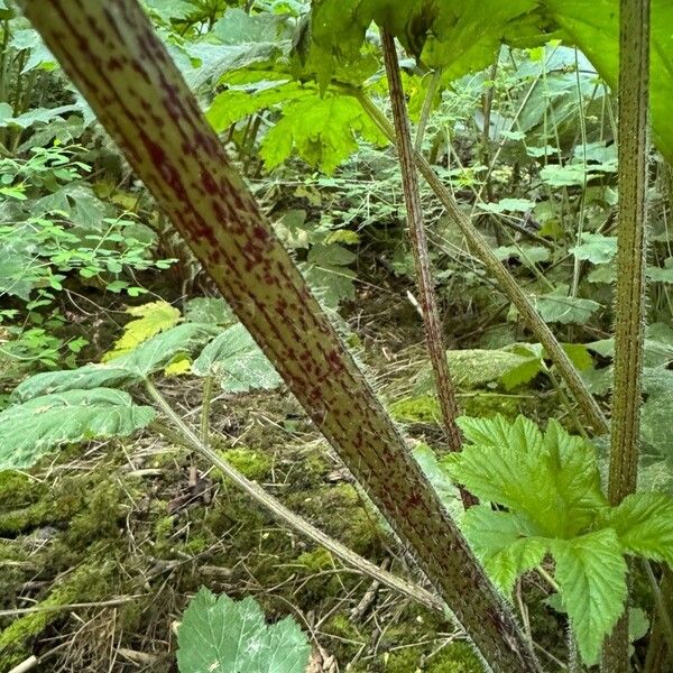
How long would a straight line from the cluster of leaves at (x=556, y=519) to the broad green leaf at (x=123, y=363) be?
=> 22.6 inches.
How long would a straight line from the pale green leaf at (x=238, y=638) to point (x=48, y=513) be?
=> 19.3 inches.
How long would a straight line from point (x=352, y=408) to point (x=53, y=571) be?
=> 30.5 inches.
